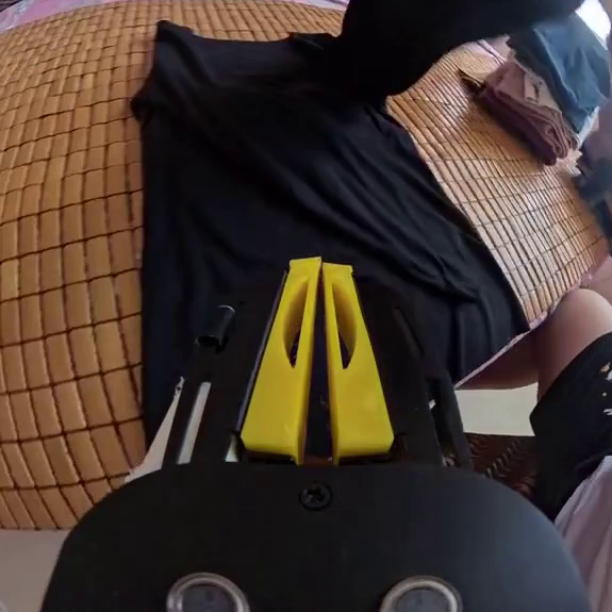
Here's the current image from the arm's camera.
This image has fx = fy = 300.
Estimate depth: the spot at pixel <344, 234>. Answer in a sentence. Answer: The depth of the spot at pixel <344, 234> is 10.0 inches.
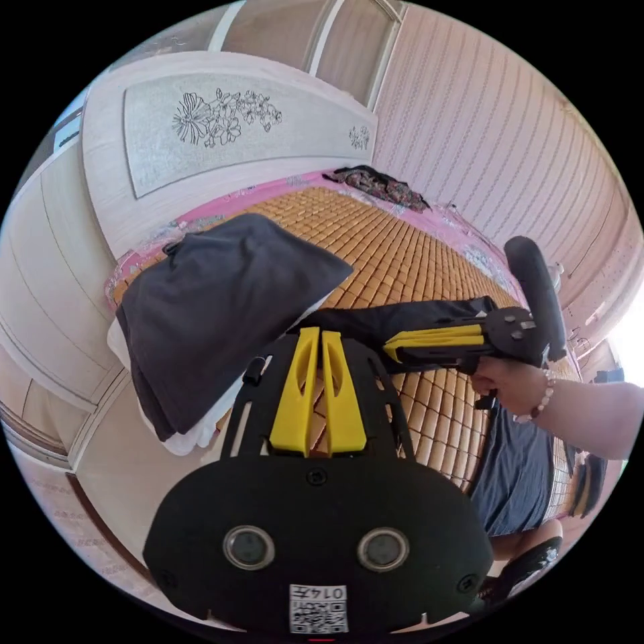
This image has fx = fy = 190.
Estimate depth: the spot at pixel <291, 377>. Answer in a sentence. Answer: The depth of the spot at pixel <291, 377> is 3.3 inches.
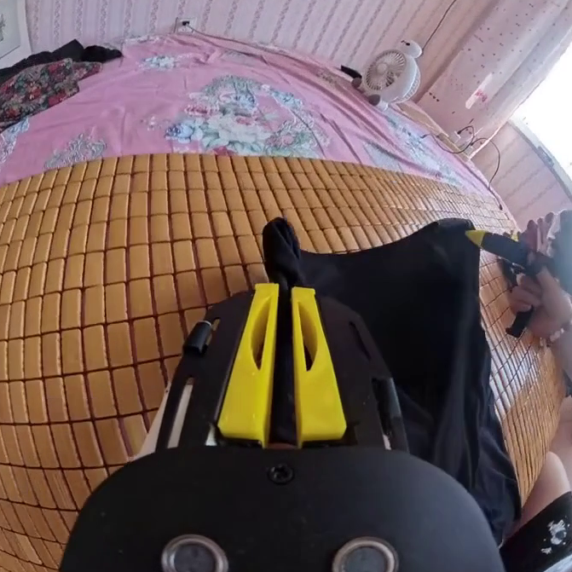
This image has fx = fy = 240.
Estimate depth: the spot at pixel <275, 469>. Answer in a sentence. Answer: The depth of the spot at pixel <275, 469> is 1.9 inches.
